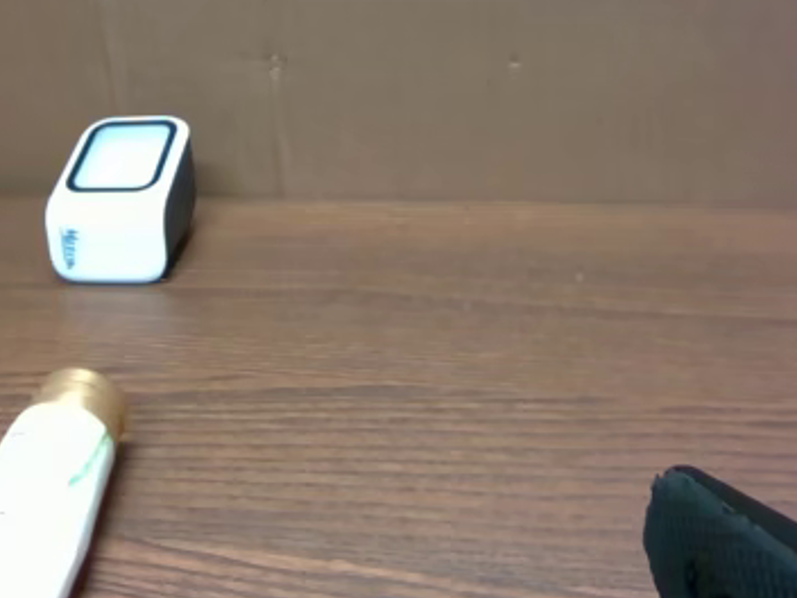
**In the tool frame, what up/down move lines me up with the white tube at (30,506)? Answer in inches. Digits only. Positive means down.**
6.1

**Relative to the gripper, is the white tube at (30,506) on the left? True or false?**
True.

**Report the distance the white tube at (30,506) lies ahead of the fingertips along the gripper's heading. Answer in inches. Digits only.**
6.0

